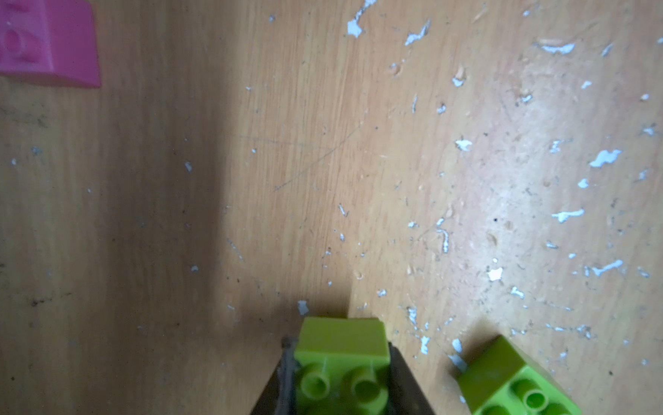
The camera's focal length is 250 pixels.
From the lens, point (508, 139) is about 4.1 inches away.
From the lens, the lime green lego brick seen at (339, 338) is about 3.4 inches away.
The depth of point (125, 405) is 5.5 inches.
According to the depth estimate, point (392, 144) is 4.2 inches from the camera.
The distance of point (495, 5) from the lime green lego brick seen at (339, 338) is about 5.1 inches.
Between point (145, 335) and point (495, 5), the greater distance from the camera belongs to point (145, 335).
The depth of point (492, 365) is 4.3 inches.
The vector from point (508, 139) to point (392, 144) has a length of 1.8 inches.
